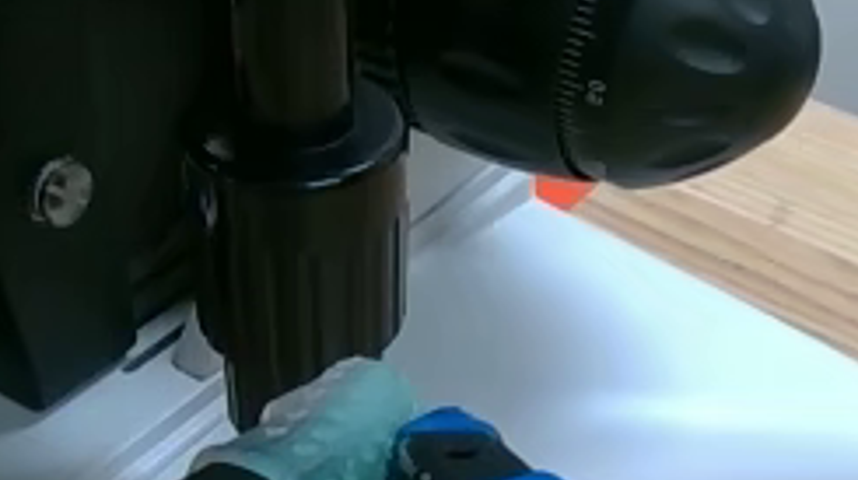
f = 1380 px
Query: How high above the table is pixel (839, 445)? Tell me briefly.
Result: Measured up from the table, pixel (839, 445) is at 0.045 m.
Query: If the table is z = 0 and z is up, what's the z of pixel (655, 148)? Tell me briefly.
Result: Pixel (655, 148) is 0.116 m above the table.
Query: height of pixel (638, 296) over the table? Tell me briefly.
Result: Pixel (638, 296) is 0.055 m above the table.
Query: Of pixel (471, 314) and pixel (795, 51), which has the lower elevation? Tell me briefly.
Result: Of pixel (471, 314) and pixel (795, 51), pixel (471, 314) is lower.
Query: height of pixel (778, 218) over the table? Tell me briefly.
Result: Measured up from the table, pixel (778, 218) is at 0.000 m.
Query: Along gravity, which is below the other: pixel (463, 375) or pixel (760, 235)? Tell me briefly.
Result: Of pixel (463, 375) and pixel (760, 235), pixel (760, 235) is lower.
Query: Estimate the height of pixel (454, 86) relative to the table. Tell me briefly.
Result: Measured up from the table, pixel (454, 86) is at 0.120 m.
